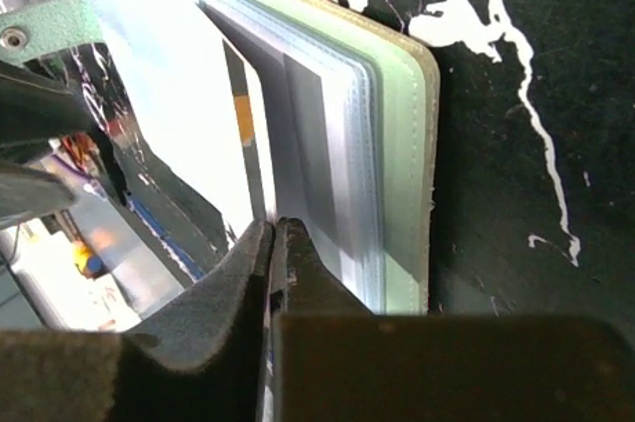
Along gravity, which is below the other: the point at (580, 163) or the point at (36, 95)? The point at (580, 163) is lower.
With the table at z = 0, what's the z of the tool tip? The tips are 23 millimetres up.
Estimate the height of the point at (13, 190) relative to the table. Its height is 66 millimetres.
